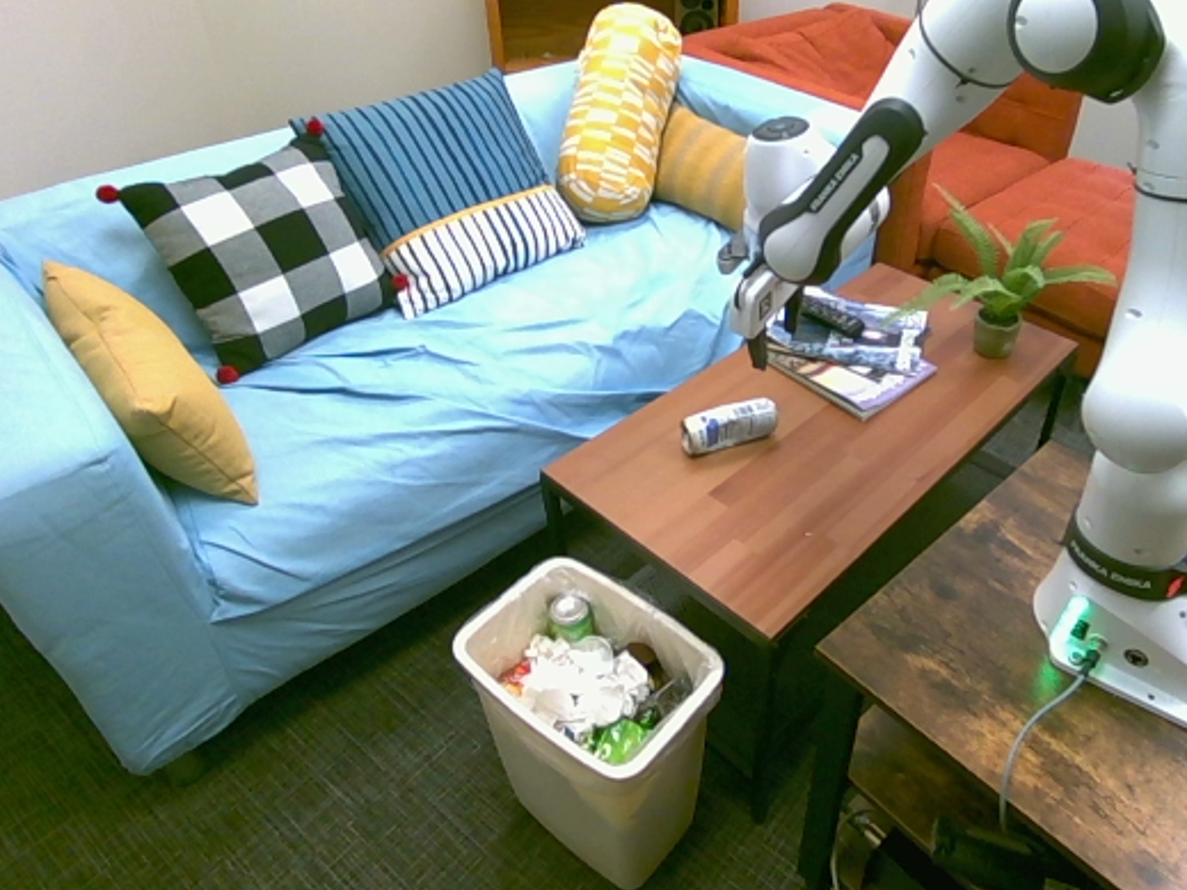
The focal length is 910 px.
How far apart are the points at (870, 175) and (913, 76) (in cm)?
9.9
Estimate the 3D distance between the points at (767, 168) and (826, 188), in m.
0.14
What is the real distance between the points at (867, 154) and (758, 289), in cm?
28.0
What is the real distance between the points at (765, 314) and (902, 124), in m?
0.37
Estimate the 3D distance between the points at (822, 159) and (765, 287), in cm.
18.1
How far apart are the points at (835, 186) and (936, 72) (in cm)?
14.6
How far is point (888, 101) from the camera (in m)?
0.85
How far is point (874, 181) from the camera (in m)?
0.89
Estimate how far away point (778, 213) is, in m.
0.97
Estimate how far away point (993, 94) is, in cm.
84.4
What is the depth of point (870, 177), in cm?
88.9
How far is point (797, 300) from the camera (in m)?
1.27
